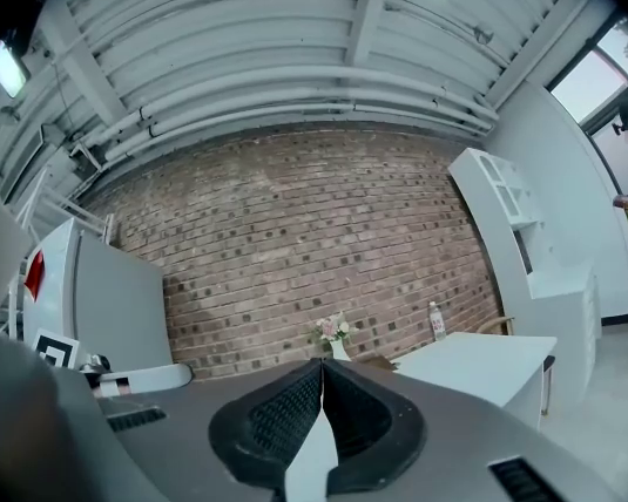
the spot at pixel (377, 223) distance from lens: 1.044 meters
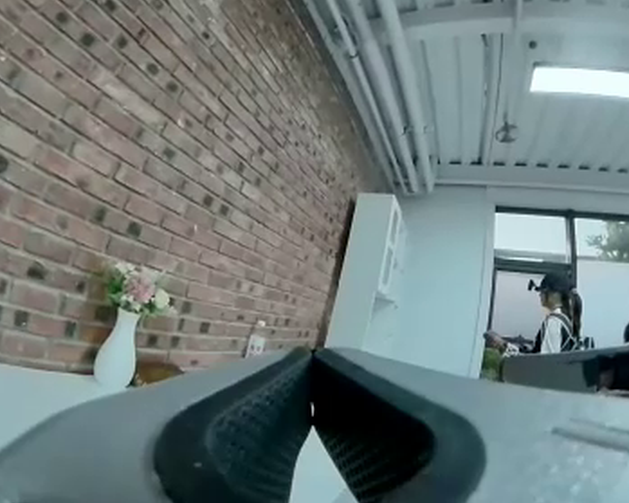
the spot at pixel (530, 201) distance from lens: 2.453 meters
